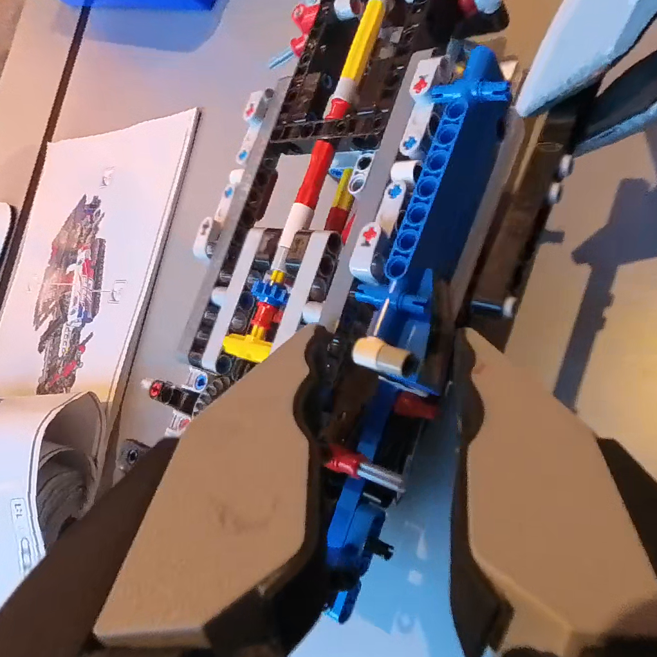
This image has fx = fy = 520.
Depth estimate for the open instruction booklet located at x=89, y=258, please. Report lengths in cm. 40.9 centimeters
Depth estimate for the long blue-and-black Lego side assembly located at x=443, y=177, please. Report lengths in cm. 14.6 centimeters
Depth estimate for the spot at x=623, y=577, please. Report lengths in cm. 6.2 centimeters
Depth estimate for the spot at x=611, y=639, please. Report lengths in cm. 5.5 centimeters
Depth estimate for the spot at x=18, y=239, please. Report lengths in cm. 51.0 centimeters
Depth estimate for the spot at x=365, y=636, please. Report lengths in cm. 19.0 centimeters
Let me know the depth of the spot at x=127, y=580. Report lengths in cm. 7.0 centimeters
